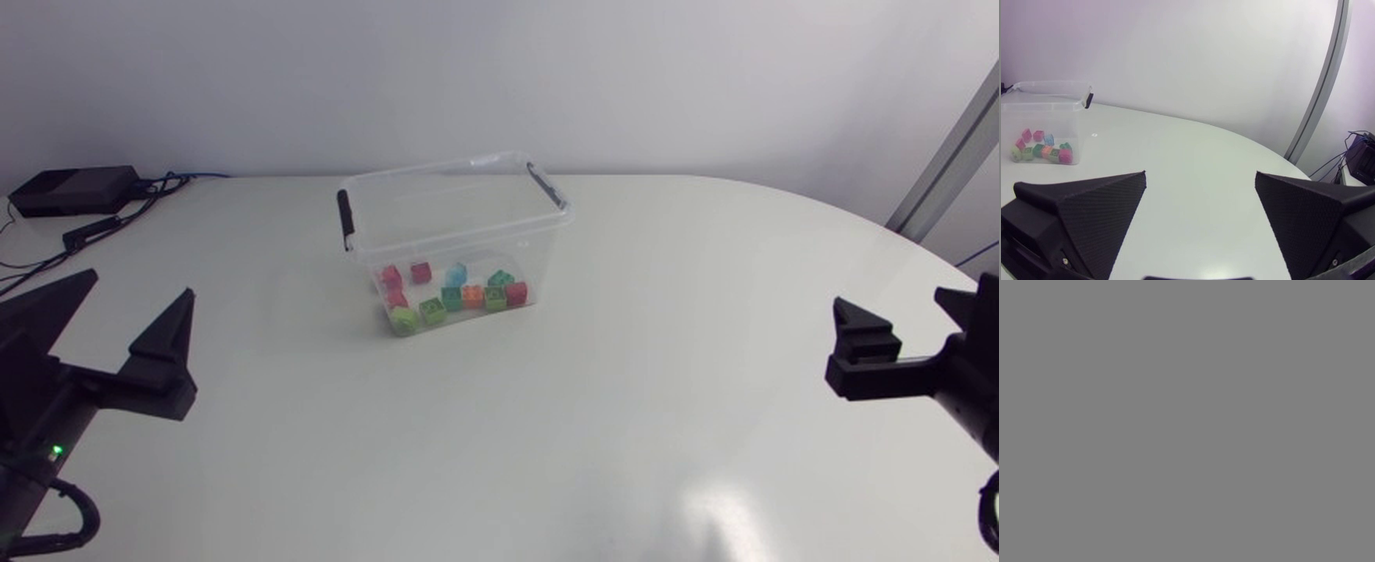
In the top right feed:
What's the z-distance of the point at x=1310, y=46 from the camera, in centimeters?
Around 63.4 cm.
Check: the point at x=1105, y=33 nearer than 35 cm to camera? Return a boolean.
False
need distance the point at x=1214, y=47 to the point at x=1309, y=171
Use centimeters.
Around 104.7 cm.
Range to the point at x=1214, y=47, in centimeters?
Around 66.0 cm.
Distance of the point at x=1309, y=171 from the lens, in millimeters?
Around 1038 mm.
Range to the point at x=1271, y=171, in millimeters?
Around 576 mm.
